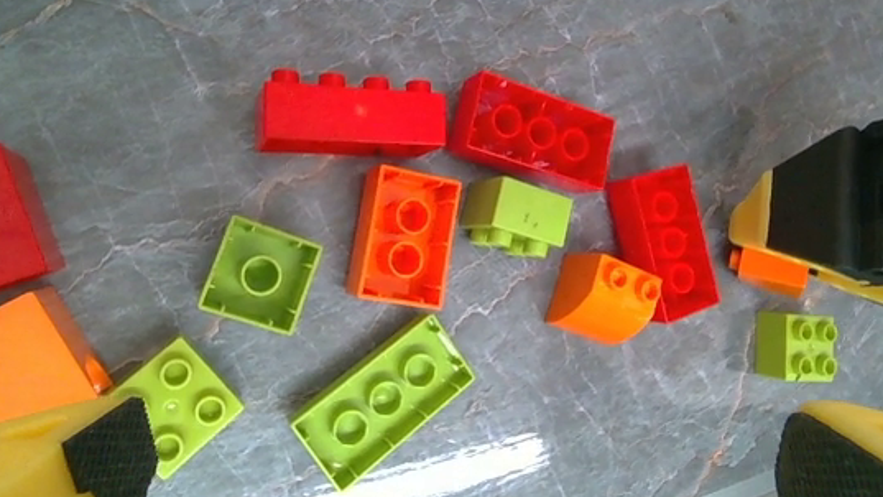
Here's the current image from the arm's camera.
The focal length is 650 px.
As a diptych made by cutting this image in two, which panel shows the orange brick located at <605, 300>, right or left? right
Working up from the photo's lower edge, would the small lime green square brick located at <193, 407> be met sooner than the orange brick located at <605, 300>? yes
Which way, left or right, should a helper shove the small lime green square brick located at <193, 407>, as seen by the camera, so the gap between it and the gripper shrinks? right
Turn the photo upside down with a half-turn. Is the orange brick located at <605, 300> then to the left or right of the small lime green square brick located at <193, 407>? left
